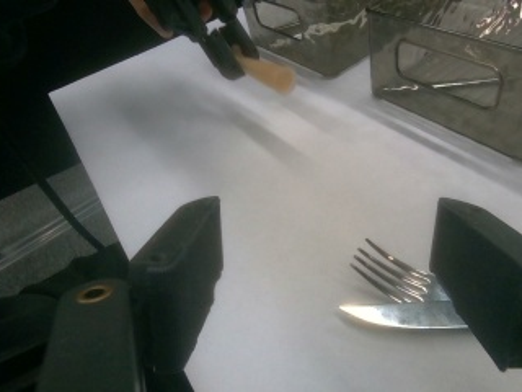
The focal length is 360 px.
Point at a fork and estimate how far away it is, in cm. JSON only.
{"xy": [408, 285], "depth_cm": 19.7}
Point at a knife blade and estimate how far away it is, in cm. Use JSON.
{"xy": [431, 314], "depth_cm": 18.0}
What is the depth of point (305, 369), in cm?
17.7
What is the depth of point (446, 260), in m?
0.094
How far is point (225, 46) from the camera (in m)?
0.289
